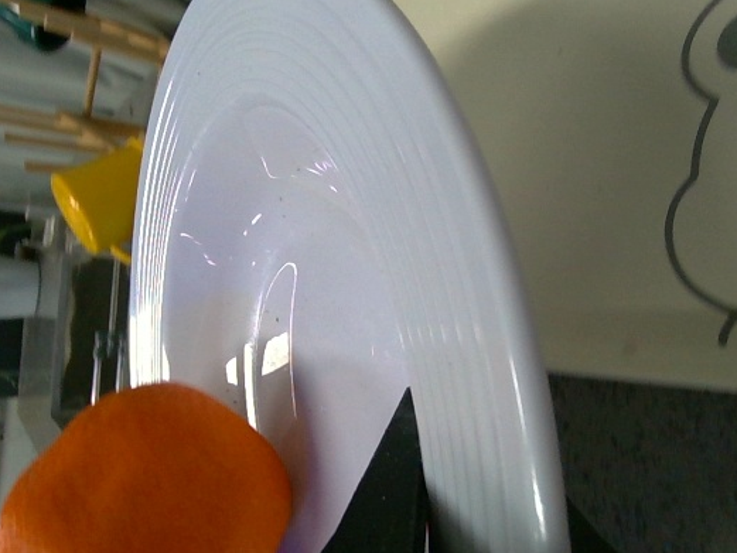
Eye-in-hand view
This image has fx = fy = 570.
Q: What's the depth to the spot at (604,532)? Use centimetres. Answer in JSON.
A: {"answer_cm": 17.3}
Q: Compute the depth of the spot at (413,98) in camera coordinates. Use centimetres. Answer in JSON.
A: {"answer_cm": 7.0}
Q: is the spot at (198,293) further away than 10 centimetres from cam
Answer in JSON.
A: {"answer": true}
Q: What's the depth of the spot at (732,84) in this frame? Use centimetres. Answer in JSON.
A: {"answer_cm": 14.7}
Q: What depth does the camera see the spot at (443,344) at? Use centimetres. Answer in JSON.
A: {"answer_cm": 6.9}
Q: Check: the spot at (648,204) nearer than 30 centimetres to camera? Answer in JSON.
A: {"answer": true}
